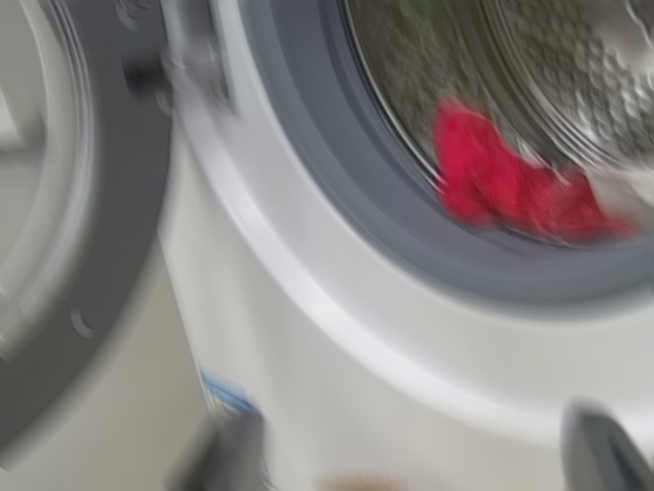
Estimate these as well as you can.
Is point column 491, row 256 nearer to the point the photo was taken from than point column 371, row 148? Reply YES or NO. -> YES
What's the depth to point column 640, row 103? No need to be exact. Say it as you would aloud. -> twenty-nine inches
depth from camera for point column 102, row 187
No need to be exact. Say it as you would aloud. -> twenty inches
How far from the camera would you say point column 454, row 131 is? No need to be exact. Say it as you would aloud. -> twenty-one inches
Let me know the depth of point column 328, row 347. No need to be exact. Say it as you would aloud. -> twenty-two inches
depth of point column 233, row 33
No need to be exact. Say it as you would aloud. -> twenty-one inches
